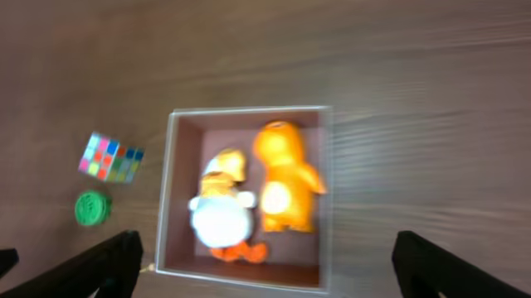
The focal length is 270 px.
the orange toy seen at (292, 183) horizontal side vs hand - right
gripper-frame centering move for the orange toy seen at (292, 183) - 3.3 cm right / 9.7 cm down
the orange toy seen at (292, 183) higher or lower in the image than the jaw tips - higher
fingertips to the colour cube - 37.1 cm
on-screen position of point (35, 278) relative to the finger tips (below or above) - below
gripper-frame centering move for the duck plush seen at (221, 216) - 5.1 cm left / 13.9 cm down
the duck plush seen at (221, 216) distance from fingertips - 23.9 cm
